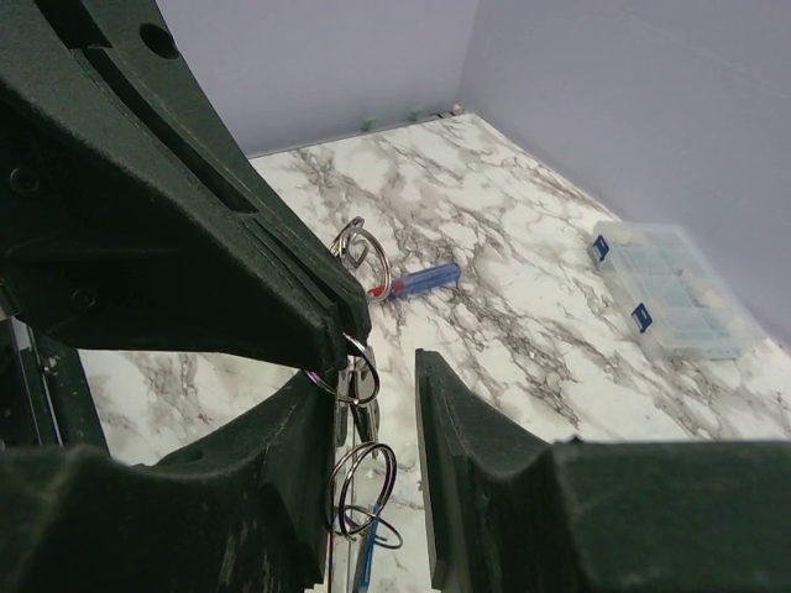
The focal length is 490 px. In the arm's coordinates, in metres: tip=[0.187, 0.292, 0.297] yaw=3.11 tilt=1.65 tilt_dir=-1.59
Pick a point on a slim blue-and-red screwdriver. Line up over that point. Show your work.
Slim blue-and-red screwdriver: pixel (414, 282)
Where the gripper would land: below the image
Error right in the image ≈ 0.063 m
Error up in the image ≈ 0.313 m
Image right, in the arm's axes = (cos(yaw), sin(yaw)) = (cos(3.11), sin(3.11)) = (-1.000, 0.032)
Image up, in the arm's axes = (-sin(yaw), cos(yaw)) = (-0.032, -1.000)
Move = error right · image right + error up · image up = 0.063 · (-1.000, 0.032) + 0.313 · (-0.032, -1.000) = (-0.073, -0.311) m
New position = tip + move = (0.187, 0.292) + (-0.073, -0.311) = (0.114, -0.019) m
Length of the move = √((-0.073)² + (-0.311)²) = 0.319 m
Lined up before the move (within 0.02 m)? 0.319 ≥ 0.02, so no
